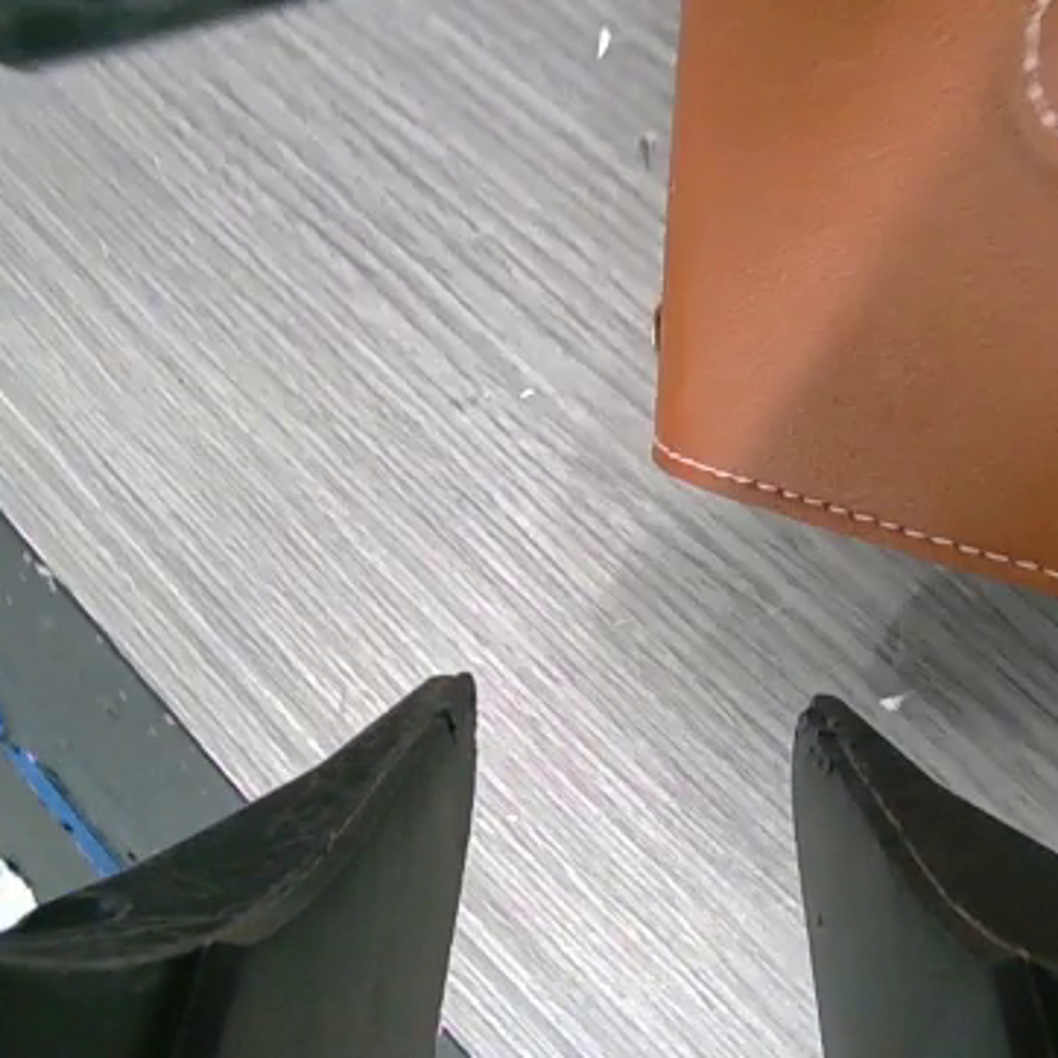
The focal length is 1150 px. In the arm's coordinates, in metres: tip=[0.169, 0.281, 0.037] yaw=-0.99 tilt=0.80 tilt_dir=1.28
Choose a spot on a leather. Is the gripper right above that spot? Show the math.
Leather: pixel (1039, 325)
Spot straight below the gripper: (713, 659)
Error right in the picture: about 0.048 m
Error up in the picture: about 0.051 m
Picture right, in the arm's axes = (cos(yaw), sin(yaw)) = (cos(-0.99), sin(-0.99)) = (0.549, -0.836)
Picture up, in the arm's axes = (-sin(yaw), cos(yaw)) = (0.836, 0.549)
Move = error right * picture right + error up * picture up = 0.048 * (0.549, -0.836) + 0.051 * (0.836, 0.549) = (0.069, -0.012) m
Target = tip + move = (0.169, 0.281) + (0.069, -0.012) = (0.238, 0.269) m
Length of the move = sqrt(0.069^2 + (-0.012)^2) = 0.070 m
Lined up (within 0.02 m)? 0.070 >= 0.02, so no
